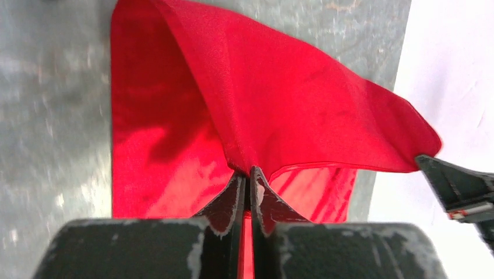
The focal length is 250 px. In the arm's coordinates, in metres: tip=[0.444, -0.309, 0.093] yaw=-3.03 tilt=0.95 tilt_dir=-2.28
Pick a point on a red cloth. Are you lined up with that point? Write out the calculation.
Red cloth: at (240, 92)
Going straight down, the gripper lands at: (181, 145)
Error right in the image ≈ 0.058 m
Error up in the image ≈ 0.037 m
Image right, in the arm's axes = (cos(yaw), sin(yaw)) = (cos(-3.03), sin(-3.03)) = (-0.994, -0.111)
Image up, in the arm's axes = (-sin(yaw), cos(yaw)) = (0.111, -0.994)
Move = error right × image right + error up × image up = 0.058 × (-0.994, -0.111) + 0.037 × (0.111, -0.994) = (-0.054, -0.043) m
New position = tip + move = (0.444, -0.309) + (-0.054, -0.043) = (0.390, -0.352) m
Distance to move = √((-0.054)² + (-0.043)²) = 0.069 m
Lined up (within 0.02 m)? 0.069 ≥ 0.02, so no
